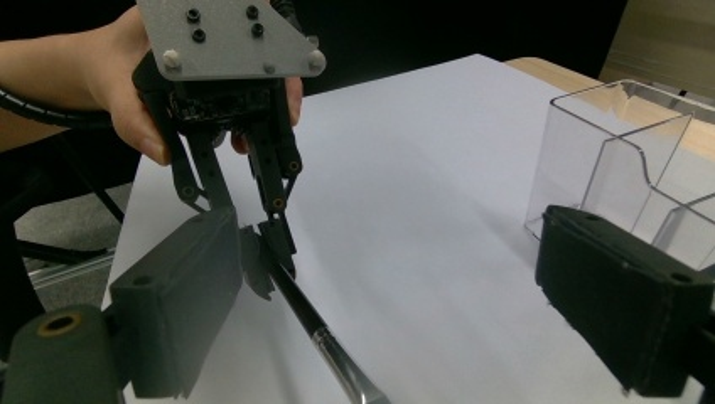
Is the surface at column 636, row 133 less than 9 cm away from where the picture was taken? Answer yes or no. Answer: No.
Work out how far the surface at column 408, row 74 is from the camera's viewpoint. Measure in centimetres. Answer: I'd estimate 53.9 cm.
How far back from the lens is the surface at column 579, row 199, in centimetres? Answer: Roughly 21.3 cm.
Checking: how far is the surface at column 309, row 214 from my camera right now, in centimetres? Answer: Somewhere near 31.7 cm.
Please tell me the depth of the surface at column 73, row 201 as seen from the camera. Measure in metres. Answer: Close to 1.641 m.
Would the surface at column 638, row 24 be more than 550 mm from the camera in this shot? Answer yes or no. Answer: Yes.
